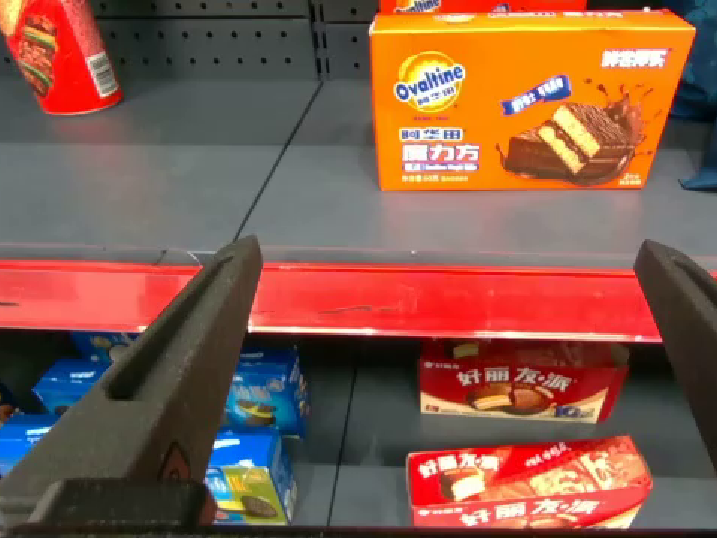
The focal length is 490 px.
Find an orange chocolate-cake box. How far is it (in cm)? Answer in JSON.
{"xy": [529, 102], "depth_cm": 27.9}
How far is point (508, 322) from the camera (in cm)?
27.5
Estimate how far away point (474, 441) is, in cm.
62.0
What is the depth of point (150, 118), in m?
0.42
